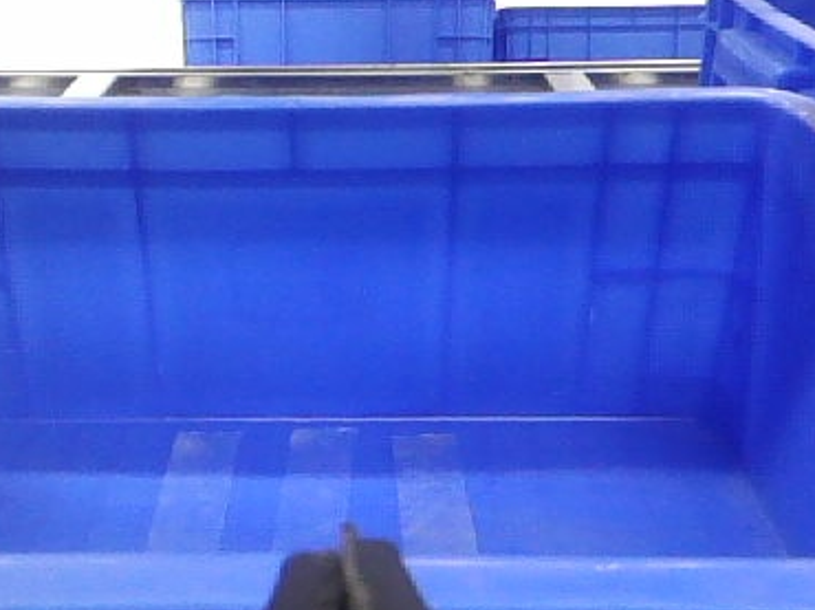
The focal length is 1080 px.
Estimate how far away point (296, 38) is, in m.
1.300
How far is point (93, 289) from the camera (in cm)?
48.2
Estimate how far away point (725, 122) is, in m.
0.439
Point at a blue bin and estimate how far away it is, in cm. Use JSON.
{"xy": [3, 388], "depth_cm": 50.6}
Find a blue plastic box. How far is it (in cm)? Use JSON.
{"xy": [243, 20], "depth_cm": 129.5}
